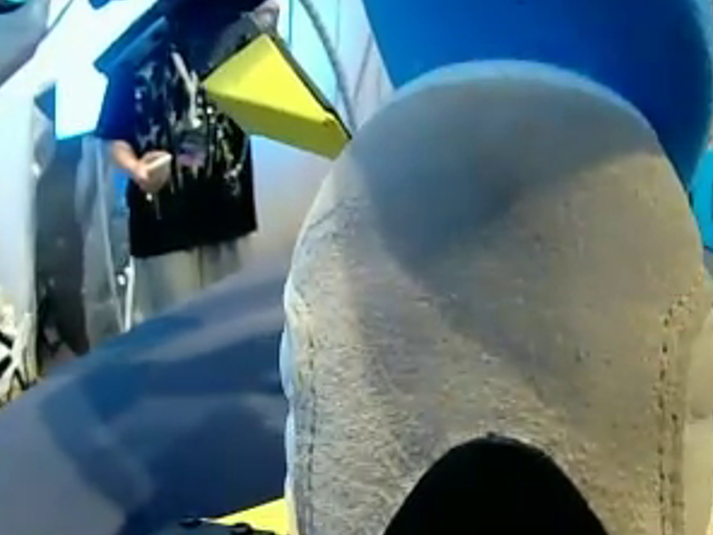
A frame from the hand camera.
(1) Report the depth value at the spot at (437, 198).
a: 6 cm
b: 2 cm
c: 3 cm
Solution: a: 6 cm
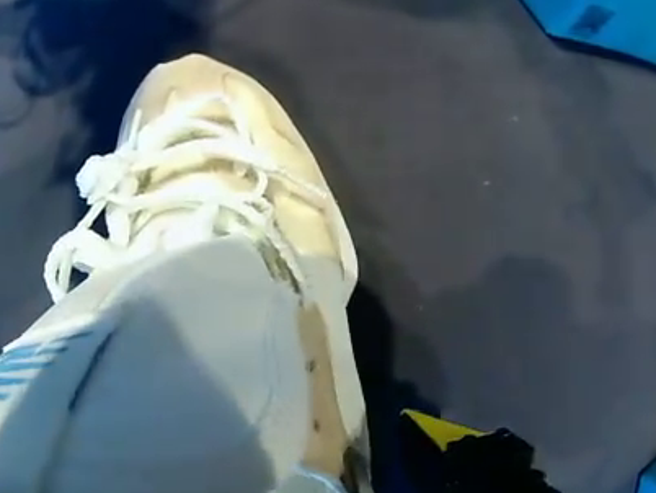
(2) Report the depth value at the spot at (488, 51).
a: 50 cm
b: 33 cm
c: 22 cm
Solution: c: 22 cm
